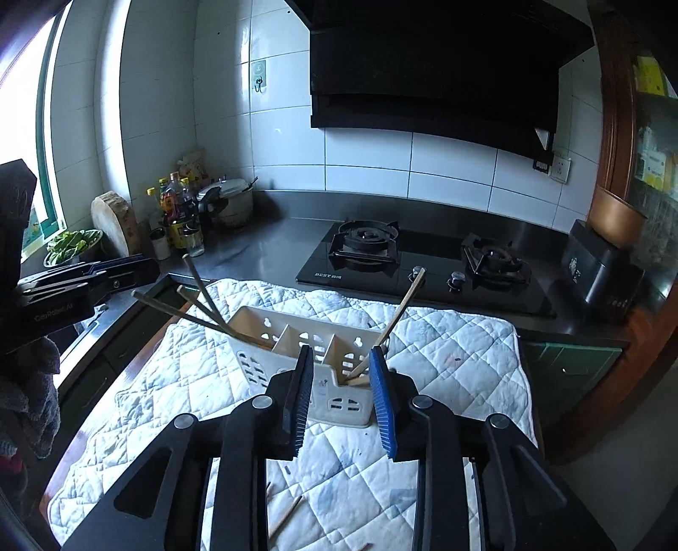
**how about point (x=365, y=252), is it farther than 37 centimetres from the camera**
Yes.

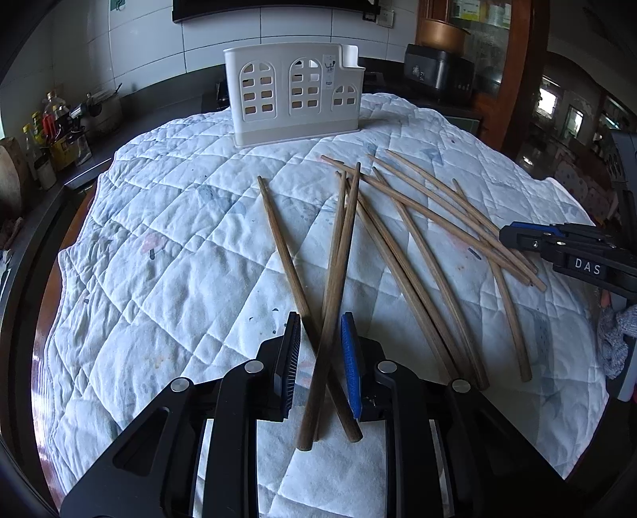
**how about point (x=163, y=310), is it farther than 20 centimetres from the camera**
No.

